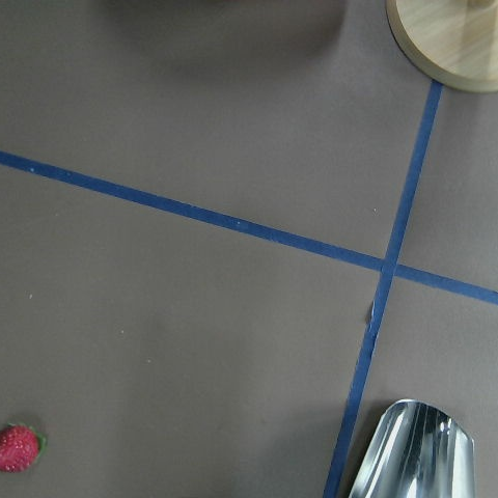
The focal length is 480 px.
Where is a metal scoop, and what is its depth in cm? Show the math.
Location: (420, 455)
Opposite edges: (368, 448), (472, 448)
Span in the image = 472 − 368 = 104 px
Actual span ≈ 8.1 cm
Distance from the camera = focal length × actual span ÷ span in the image = 480 × 8.1 ÷ 104 = 37.4 cm
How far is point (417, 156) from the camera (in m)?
0.392
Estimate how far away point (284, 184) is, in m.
0.384
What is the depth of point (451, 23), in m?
0.390
